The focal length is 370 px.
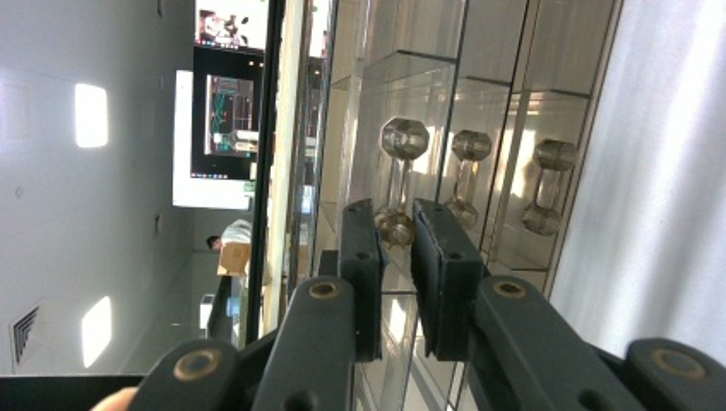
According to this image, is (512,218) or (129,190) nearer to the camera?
(512,218)

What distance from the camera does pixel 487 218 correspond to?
0.127 m

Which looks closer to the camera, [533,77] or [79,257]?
[533,77]

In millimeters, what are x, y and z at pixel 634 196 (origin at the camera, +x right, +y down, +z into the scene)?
(95, -3, 129)

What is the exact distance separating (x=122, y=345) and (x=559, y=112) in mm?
4164

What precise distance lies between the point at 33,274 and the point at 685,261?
3.228 meters

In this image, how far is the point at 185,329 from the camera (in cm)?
396.1

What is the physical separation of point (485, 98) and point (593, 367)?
8.4 centimetres

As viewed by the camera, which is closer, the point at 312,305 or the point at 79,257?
the point at 312,305

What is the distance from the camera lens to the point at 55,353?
8.651ft

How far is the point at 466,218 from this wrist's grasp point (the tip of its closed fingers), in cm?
2.5

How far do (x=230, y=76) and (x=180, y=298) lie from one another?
2.984m

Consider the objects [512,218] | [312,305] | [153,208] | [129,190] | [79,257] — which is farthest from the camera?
[153,208]

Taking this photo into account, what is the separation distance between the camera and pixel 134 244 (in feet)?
11.139

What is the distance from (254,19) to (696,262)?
2129 mm

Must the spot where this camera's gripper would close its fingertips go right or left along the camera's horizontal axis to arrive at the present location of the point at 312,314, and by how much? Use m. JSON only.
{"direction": "left", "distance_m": 0.018}

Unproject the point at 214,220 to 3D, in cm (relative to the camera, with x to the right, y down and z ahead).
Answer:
(-152.7, 14.6, 382.5)

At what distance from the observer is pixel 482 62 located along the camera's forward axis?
0.358 feet

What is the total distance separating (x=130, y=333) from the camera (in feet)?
11.417

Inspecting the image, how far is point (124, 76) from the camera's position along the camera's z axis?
311.6 centimetres

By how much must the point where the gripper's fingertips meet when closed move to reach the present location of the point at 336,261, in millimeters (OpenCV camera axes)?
(-16, 6, -21)

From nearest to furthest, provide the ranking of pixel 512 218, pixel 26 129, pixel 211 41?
pixel 512 218 → pixel 211 41 → pixel 26 129

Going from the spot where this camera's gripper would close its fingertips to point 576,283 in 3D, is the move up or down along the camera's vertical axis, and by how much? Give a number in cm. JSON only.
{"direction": "down", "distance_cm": 2.4}

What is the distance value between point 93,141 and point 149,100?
0.794 meters

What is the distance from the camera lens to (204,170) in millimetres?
1902

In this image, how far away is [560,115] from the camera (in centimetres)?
12.7

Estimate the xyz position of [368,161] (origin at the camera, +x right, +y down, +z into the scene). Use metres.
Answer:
(0.002, -0.012, 0.103)
